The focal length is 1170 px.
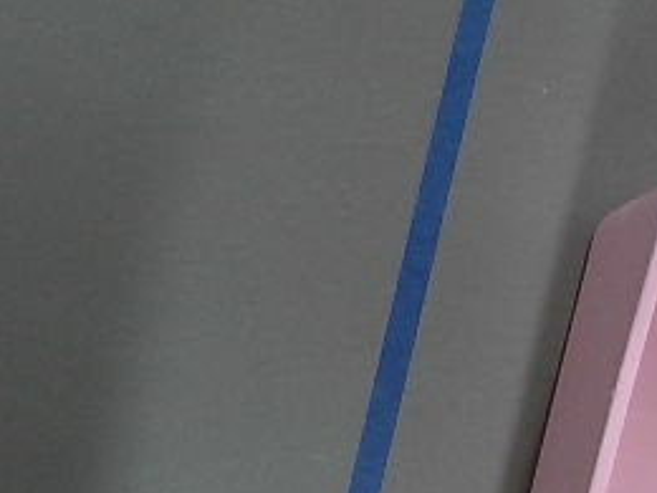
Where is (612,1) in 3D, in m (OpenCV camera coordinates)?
(0.095, -0.082, 0.384)

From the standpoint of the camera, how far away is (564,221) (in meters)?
0.384

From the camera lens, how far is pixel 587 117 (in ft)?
1.260

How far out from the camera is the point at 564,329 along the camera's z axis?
384 mm

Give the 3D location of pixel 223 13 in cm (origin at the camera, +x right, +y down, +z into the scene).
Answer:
(-3.3, -7.5, 38.1)

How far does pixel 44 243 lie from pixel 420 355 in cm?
12.5

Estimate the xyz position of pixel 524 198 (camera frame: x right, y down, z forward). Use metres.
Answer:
(0.065, -0.016, 0.384)

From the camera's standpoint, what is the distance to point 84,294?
38.0 centimetres

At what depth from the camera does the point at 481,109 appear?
0.383 m

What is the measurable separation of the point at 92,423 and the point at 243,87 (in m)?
0.117

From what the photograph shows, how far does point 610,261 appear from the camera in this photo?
34.1 cm

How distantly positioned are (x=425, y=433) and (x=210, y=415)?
0.070 m

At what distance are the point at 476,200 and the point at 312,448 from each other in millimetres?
97

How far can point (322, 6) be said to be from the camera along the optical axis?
15.03 inches

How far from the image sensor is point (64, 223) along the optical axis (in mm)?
380

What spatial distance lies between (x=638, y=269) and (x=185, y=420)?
159 millimetres

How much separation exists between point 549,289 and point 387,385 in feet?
0.205

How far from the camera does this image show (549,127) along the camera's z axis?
38.4 centimetres
